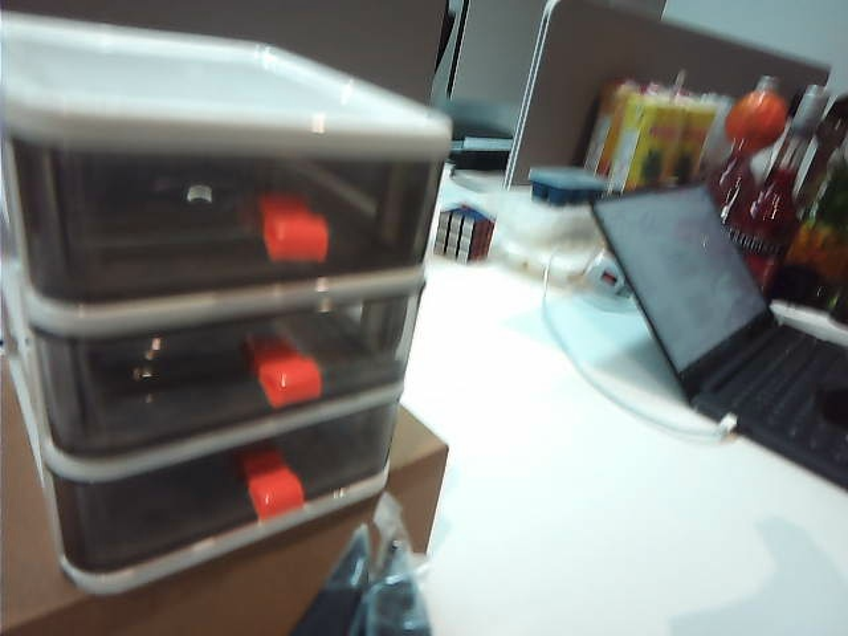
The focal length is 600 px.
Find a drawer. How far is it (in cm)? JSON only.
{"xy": [137, 391], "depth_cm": 18.9}
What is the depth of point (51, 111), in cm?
14.5
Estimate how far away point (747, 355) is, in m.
0.672
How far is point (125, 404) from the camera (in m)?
0.188
